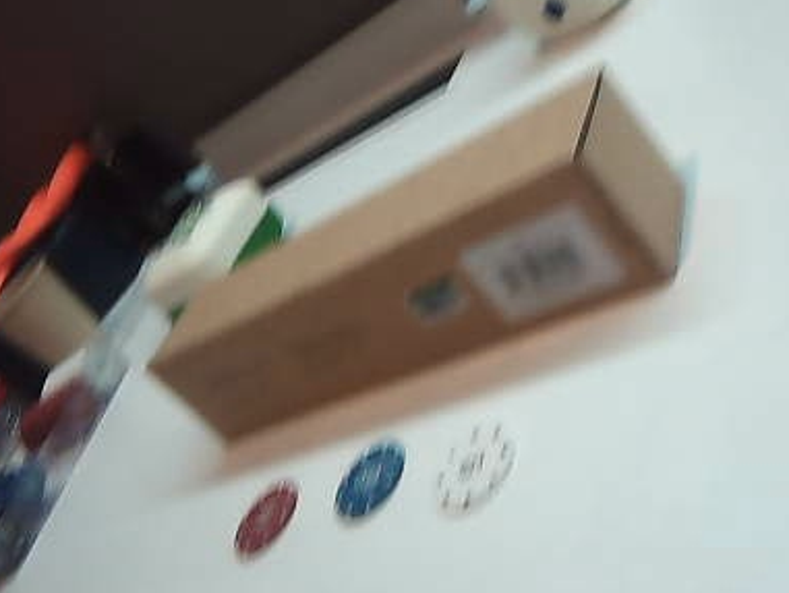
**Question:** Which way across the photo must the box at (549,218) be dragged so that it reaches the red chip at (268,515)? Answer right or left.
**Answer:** left

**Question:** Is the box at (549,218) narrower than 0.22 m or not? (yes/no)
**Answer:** yes

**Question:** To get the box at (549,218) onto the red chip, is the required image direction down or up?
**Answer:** down

